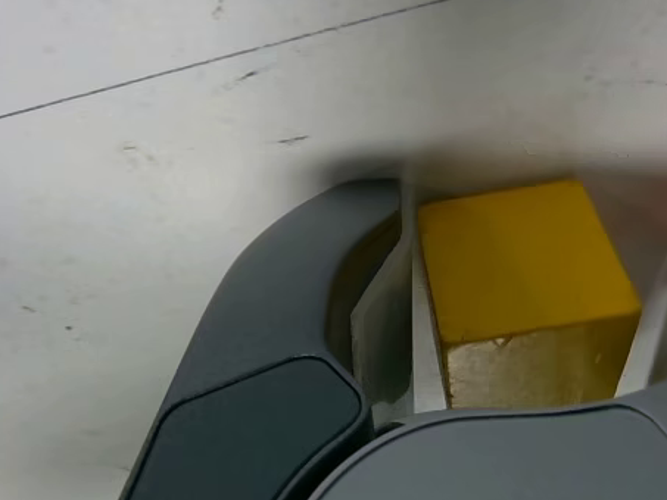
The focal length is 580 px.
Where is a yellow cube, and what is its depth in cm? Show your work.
Location: (524, 258)
Edges: (433, 313), (631, 281)
Apparent size = sqrt((631 - 433)^2 + (313 - 281)^2) = 201 px
Physical size ≈ 3.8 cm
Depth = focal length * physical size / apparent size = 580 * 3.8 / 201 = 11.0 cm
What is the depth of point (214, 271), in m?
0.139
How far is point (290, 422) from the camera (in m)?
0.068
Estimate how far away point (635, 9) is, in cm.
10.4
